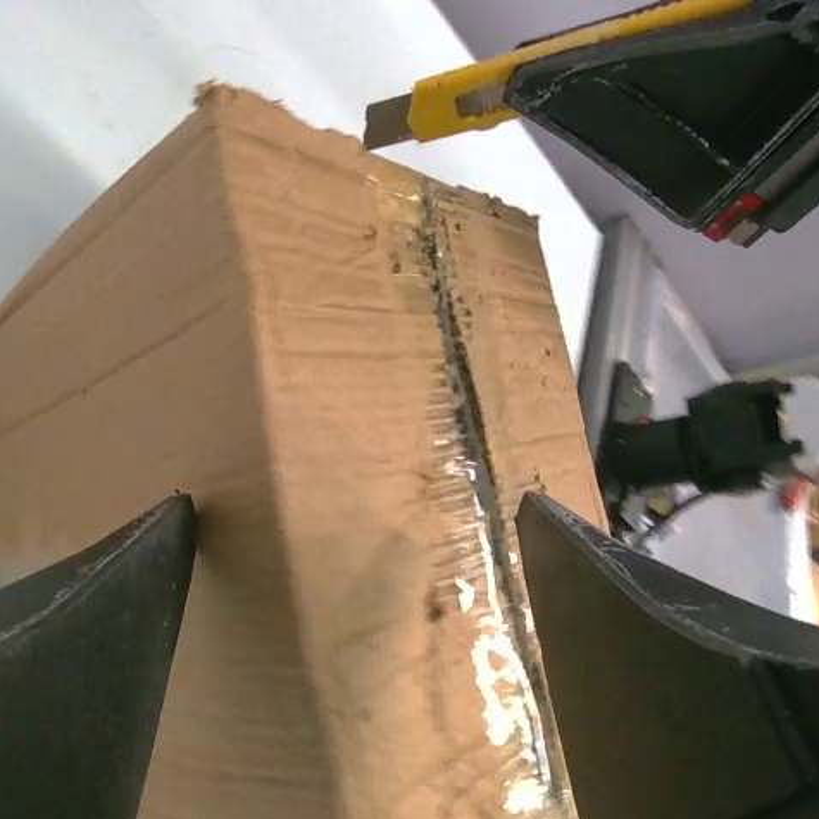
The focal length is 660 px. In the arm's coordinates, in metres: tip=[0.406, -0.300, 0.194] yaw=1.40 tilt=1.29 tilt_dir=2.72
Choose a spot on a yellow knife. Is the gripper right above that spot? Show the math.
Yellow knife: pixel (495, 83)
Going straight down, the gripper lands at: (347, 510)
Error right in the image ≈ 0.056 m
Error up in the image ≈ 0.153 m
Image right, in the arm's axes = (cos(yaw), sin(yaw)) = (cos(1.40), sin(1.40)) = (0.170, 0.985)
Image up, in the arm's axes = (-sin(yaw), cos(yaw)) = (-0.985, 0.170)
Move = error right × image right + error up × image up = 0.056 × (0.170, 0.985) + 0.153 × (-0.985, 0.170) = (-0.141, 0.081) m
New position = tip + move = (0.406, -0.300) + (-0.141, 0.081) = (0.265, -0.219) m
Distance to move = √((-0.141)² + 0.081²) = 0.163 m
Lined up (within 0.02 m)? 0.163 ≥ 0.02, so no
